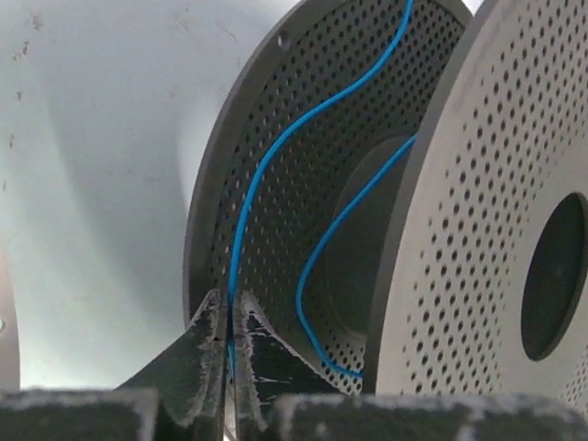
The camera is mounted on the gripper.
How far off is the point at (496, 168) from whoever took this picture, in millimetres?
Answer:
about 123 millimetres
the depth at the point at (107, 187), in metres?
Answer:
about 0.189 metres
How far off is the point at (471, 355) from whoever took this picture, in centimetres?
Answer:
about 13.3 centimetres
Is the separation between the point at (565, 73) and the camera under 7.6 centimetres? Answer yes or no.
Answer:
no
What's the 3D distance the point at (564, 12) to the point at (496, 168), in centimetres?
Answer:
about 4.3 centimetres
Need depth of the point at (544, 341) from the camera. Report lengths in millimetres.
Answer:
about 177 millimetres
